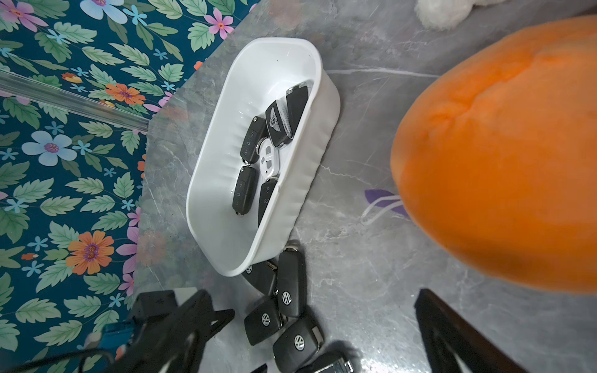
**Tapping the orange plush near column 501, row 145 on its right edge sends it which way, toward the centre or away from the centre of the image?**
toward the centre

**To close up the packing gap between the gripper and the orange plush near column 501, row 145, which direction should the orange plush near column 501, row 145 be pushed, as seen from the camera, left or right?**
left

